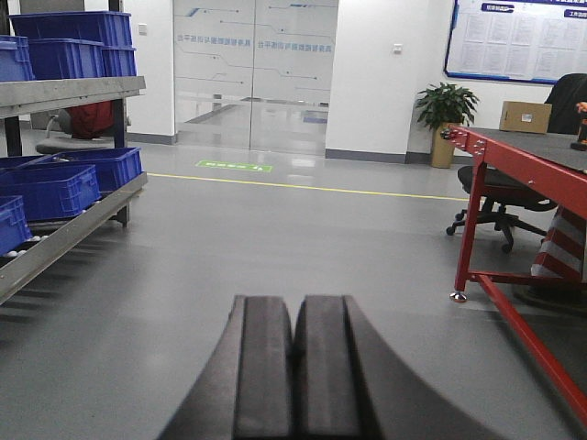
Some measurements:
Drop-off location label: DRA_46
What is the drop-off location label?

The drop-off location label is DRA_46.

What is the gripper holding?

Nothing, it's empty.

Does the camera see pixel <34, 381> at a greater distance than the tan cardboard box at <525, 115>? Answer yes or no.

No.

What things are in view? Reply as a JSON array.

["blue plastic bins", "metal shelf", "potted plant", "red-framed table", "black office chair", "cardboard box", "glass partition", "wall board", "gripper fingers"]

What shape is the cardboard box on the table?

The cardboard box is rectangular.

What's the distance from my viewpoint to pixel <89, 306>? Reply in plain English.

6.2 ft, roughly.

